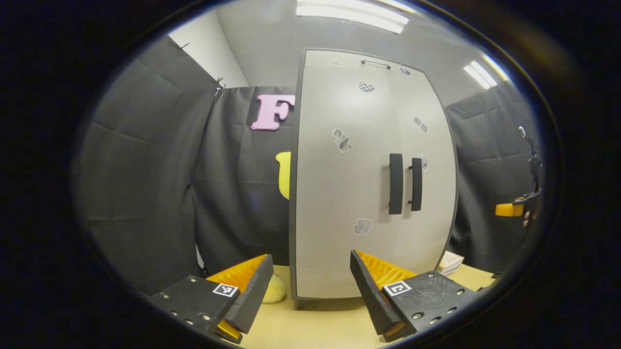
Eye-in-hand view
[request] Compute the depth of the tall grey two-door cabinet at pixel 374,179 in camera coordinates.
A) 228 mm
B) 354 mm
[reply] A)
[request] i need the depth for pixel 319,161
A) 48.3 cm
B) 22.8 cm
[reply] B)
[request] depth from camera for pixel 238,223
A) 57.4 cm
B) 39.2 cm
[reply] A)
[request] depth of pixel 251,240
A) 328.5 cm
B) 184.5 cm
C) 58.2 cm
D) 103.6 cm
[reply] C)
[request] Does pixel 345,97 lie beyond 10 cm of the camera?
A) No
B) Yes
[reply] B)
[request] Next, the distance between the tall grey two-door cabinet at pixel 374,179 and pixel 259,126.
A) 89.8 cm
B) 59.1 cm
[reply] B)
